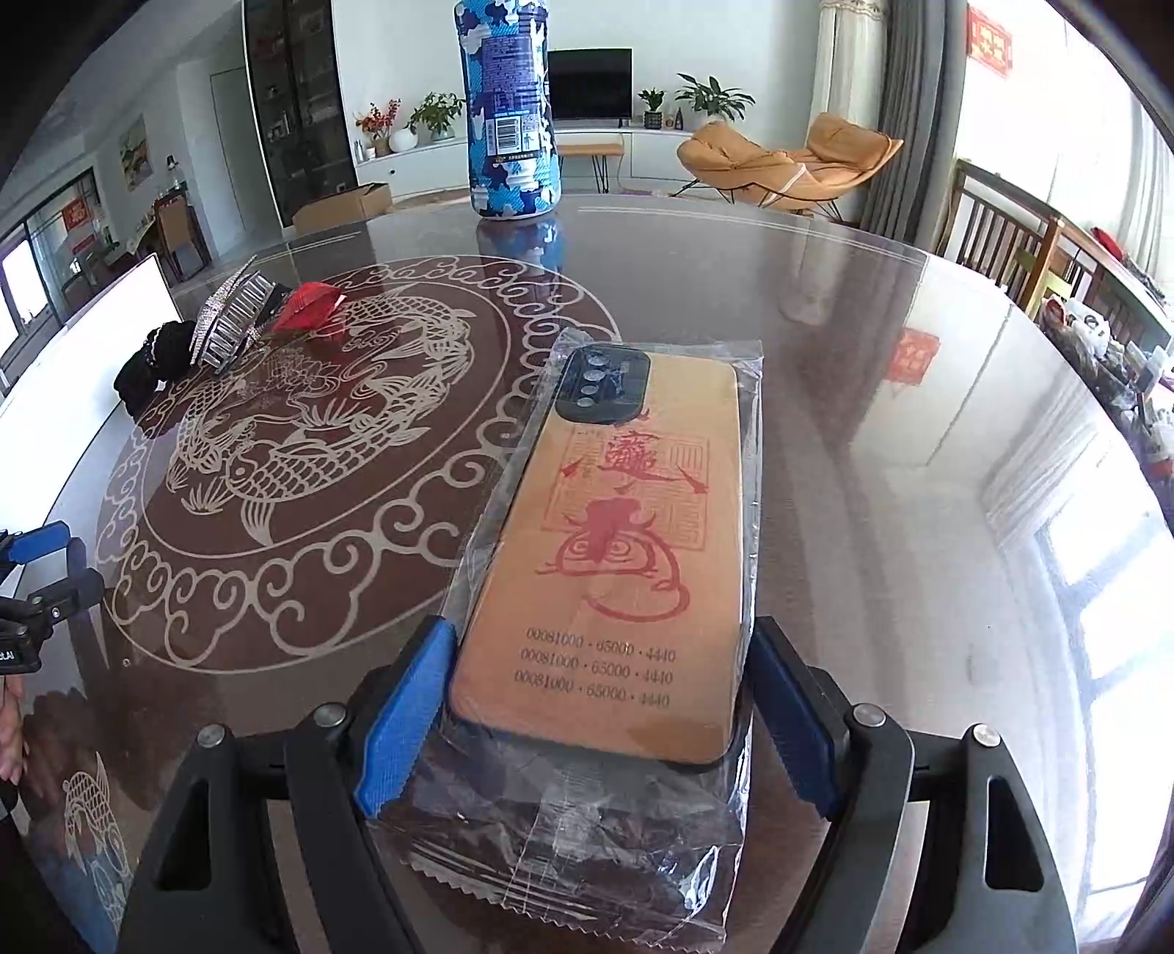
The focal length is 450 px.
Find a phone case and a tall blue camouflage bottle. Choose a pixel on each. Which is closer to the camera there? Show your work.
Phone case: pixel (605, 627), depth ≈ 10.8 cm
Tall blue camouflage bottle: pixel (515, 180), depth ≈ 32.2 cm
Compare the depths: 10.8 < 32.2
Answer: phone case
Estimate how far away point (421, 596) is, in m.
0.132
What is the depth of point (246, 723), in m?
0.100
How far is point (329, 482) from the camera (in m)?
0.162
